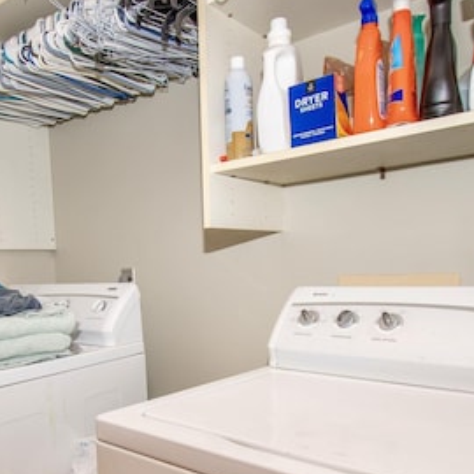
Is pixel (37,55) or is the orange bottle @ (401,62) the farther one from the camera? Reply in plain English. Comparing pixel (37,55) with the orange bottle @ (401,62), the object at greater depth is pixel (37,55).
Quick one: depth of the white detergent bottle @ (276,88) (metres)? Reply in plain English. In this image, the depth of the white detergent bottle @ (276,88) is roughly 1.279 m.
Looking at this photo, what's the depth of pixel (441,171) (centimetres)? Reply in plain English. Pixel (441,171) sits 131.3 cm from the camera.
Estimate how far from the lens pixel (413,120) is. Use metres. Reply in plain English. Looking through the camera, pixel (413,120) is about 1.123 m away.
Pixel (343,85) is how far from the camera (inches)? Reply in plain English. The estimated depth of pixel (343,85) from the camera is 48.4 in.
